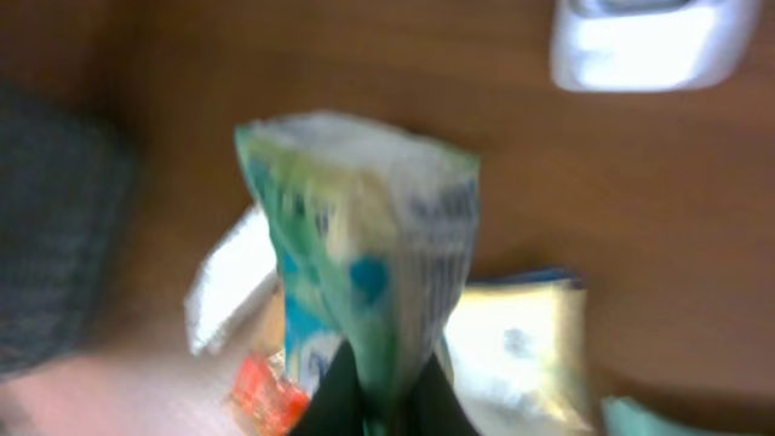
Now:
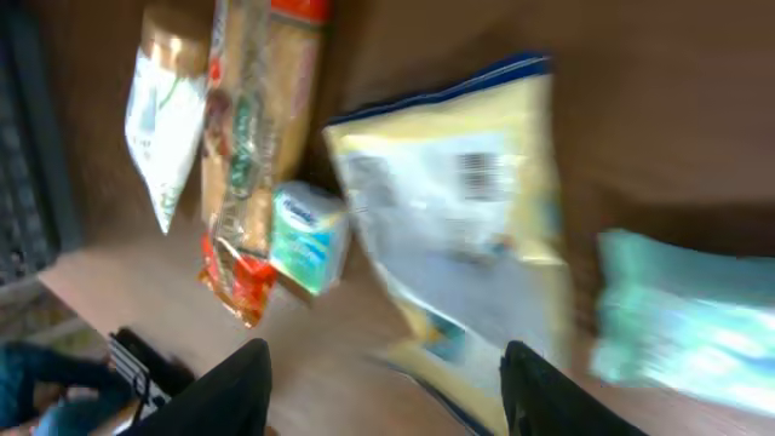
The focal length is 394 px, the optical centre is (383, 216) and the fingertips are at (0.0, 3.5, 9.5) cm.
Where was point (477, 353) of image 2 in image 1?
out of view
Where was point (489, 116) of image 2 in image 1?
[527, 304]
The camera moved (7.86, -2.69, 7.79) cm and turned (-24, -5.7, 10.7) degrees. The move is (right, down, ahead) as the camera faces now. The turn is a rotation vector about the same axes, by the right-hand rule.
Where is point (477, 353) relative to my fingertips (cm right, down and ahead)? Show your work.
In image 1: out of view, so can't triangulate
Depth by eye ≈ 22.1 cm
Right of the camera = (x - centre x) × depth / focal length = (477 - 383) × 22.1 / 394 = 5.3 cm
Down from the camera = (y - centre y) × depth / focal length = (353 - 216) × 22.1 / 394 = 7.7 cm
Offset = (right, down, depth) - fingertips = (5.3, 7.7, 22.1) - (0.0, 3.5, 9.5) = (5.3, 4.2, 12.6) cm
Would the fingertips close on that exact spot? no
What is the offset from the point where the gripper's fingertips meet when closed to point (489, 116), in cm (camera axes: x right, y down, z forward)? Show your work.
In image 1: (527, 304)
Lens distortion: small
Corrected for the turn = (527, 304) rotated by (24, 5.7, -10.7) degrees = (574, 103)
Disparity in x = 574 - 489 = 85 px
Pixels from centre = 574 - 383 = 191 px
Depth = (focal length × move right - pixels from centre × move ahead) / disparity = (394 × 7.86 - 191 × 7.79) / 85 = (3096.84 - 1487.89) / 85 = 1608.95 / 85 = 18.9 cm
Right of the camera = (x - centre x) × depth / focal length = (489 - 383) × 18.9 / 394 = 5.1 cm
Down from the camera = (y - centre y) × depth / focal length = (116 - 216) × 18.9 / 394 = -4.8 cm
Offset = (right, down, depth) - fingertips = (5.1, -4.8, 18.9) - (0.0, 3.5, 9.5) = (5.1, -8.3, 9.4) cm
Would the fingertips close on that exact spot? no
